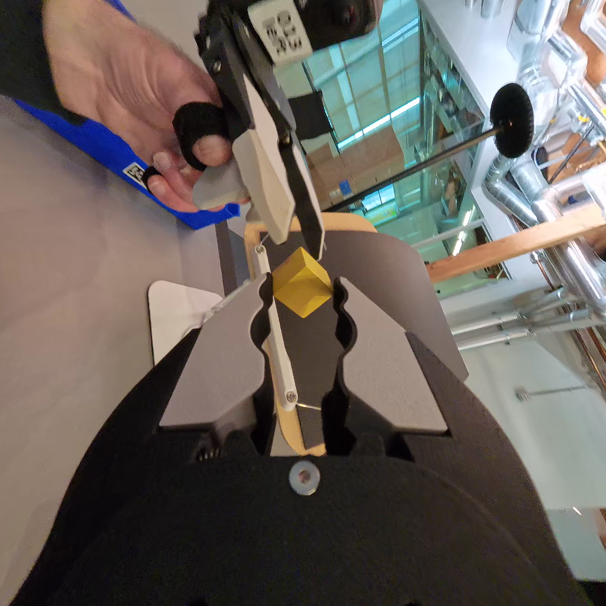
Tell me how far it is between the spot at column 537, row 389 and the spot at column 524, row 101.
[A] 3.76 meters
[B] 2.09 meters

[A] 3.76 meters

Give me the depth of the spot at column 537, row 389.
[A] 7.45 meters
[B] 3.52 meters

[B] 3.52 meters

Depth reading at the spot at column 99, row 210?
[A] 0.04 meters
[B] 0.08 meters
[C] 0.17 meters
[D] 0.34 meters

[D] 0.34 meters

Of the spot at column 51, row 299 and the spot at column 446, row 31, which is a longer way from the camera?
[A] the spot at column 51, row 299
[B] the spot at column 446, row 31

[B] the spot at column 446, row 31

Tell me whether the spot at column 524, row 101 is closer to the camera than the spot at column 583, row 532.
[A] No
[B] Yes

[B] Yes

